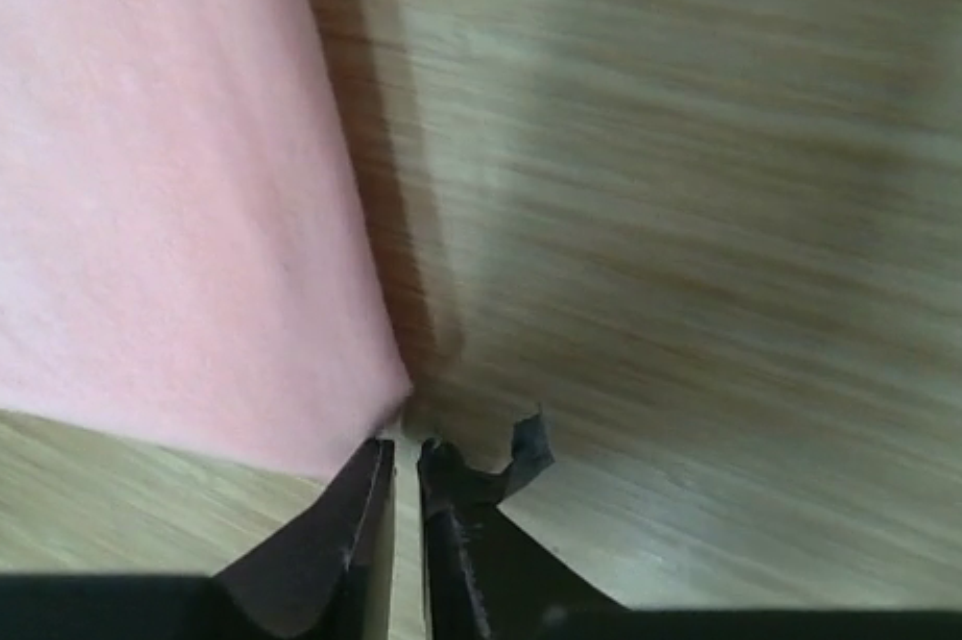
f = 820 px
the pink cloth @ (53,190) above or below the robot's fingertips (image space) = above
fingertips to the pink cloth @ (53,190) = 8 cm
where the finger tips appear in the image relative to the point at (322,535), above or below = above
